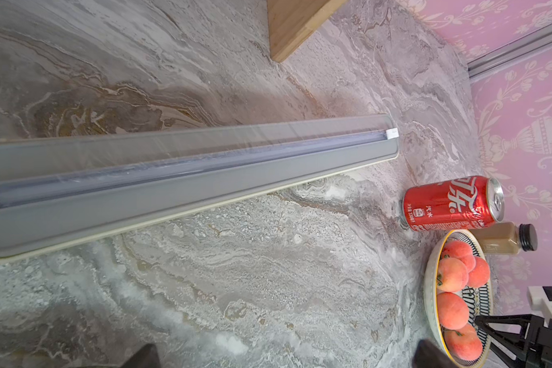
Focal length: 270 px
1. Please report the distance between the lens and the red can at pixel (448, 203).
360 mm
2. What's the left-right separation from the fingertips to the red can at pixel (448, 203)?
right: 213 mm
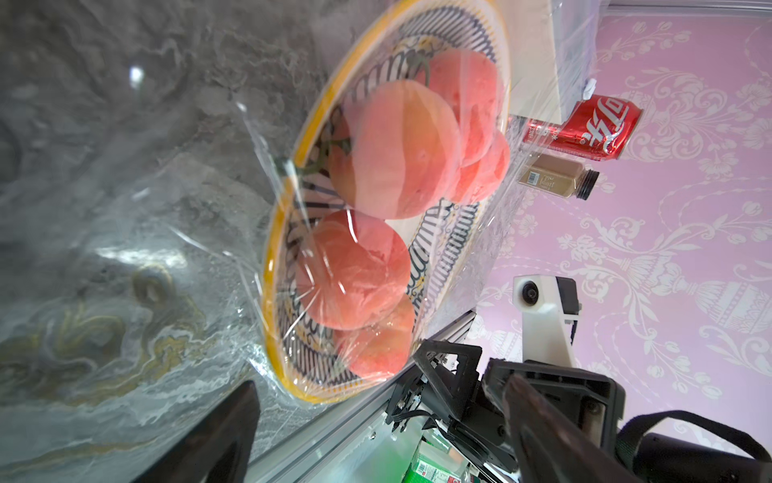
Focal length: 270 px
3. Please report the distance between the lens and the plastic wrap at pixel (175, 293).
96 mm
4. What's the left-right separation from the fingertips to the plastic wrap at pixel (175, 293)?
left: 74 mm
